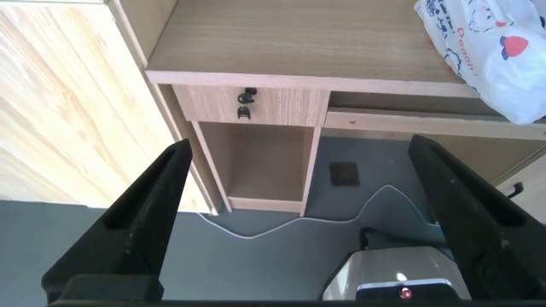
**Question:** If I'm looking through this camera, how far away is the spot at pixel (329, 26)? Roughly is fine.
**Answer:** Depth: 53 centimetres.

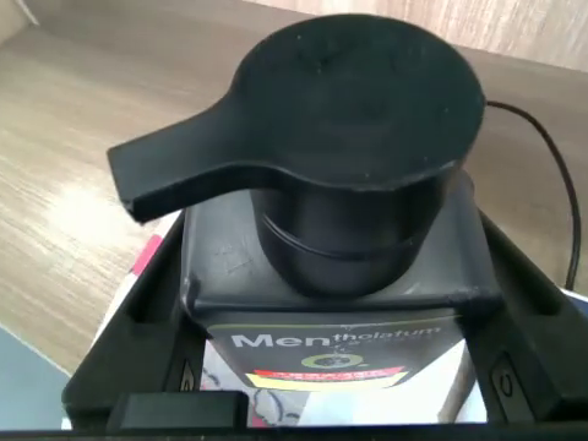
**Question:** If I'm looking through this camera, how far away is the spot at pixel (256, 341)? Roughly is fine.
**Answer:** Depth: 9 centimetres.

